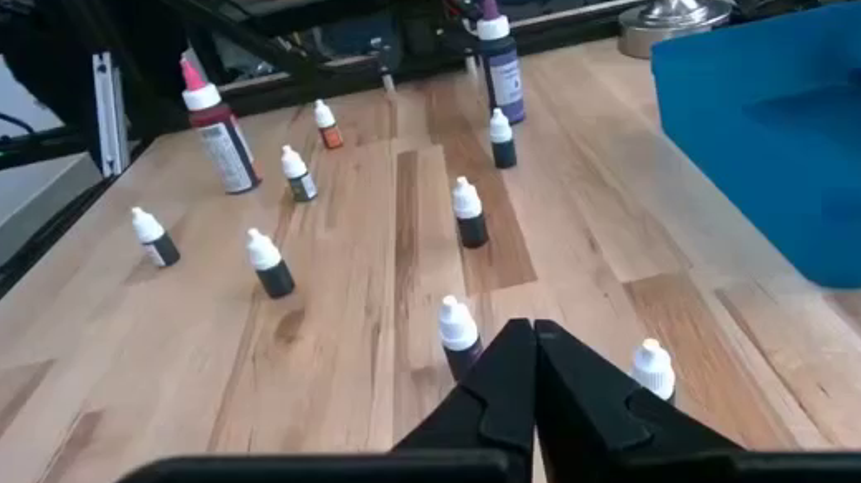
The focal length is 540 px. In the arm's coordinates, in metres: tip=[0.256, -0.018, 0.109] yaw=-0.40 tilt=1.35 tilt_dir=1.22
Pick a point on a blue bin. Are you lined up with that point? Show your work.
Blue bin: pixel (832, 103)
Where the gripper would land if lowered straight down: below the image
Gap right in the image ≈ 0.252 m
Gap up in the image ≈ 0.346 m
Image right, in the arm's axes = (cos(yaw), sin(yaw)) = (cos(-0.40), sin(-0.40)) = (0.921, -0.389)
Image up, in the arm's axes = (-sin(yaw), cos(yaw)) = (0.389, 0.921)
Move = gap right · image right + gap up · image up = 0.252 · (0.921, -0.389) + 0.346 · (0.389, 0.921) = (0.367, 0.221) m
New position = tip + move = (0.256, -0.018) + (0.367, 0.221) = (0.623, 0.203) m
Distance to move = √(0.367² + 0.221²) = 0.428 m
Lined up (within 0.02 m)? 0.428 ≥ 0.02, so no
